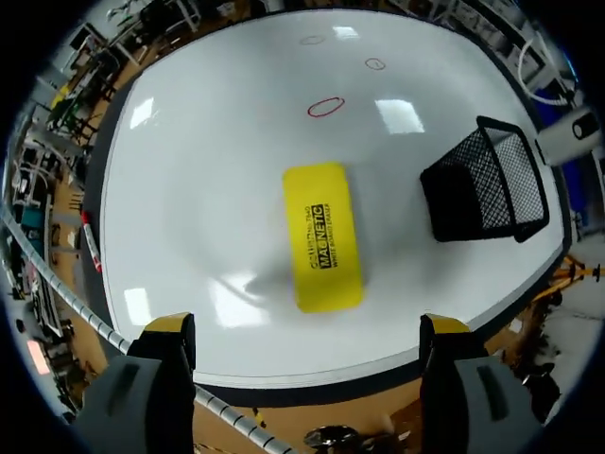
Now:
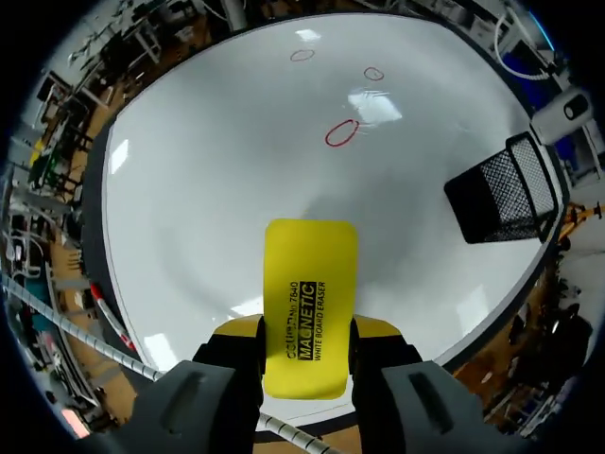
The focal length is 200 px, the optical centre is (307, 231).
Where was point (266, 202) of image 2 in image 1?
[238, 155]
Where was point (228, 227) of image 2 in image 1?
[202, 172]
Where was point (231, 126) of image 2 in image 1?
[231, 90]
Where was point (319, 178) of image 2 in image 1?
[291, 142]
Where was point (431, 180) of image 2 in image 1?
[406, 169]
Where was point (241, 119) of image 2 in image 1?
[241, 85]
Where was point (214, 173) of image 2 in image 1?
[205, 126]
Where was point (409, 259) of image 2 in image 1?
[363, 237]
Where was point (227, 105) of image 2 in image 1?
[234, 73]
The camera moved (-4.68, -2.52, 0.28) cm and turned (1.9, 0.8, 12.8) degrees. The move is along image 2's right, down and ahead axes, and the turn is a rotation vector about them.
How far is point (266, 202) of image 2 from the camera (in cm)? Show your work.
In image 1: (238, 155)
Lens distortion: too large to triangulate
Depth by eye ≈ 17.5 cm
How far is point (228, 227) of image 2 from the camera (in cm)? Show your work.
In image 1: (202, 172)
Lens distortion: too large to triangulate
Depth by eye ≈ 17.4 cm
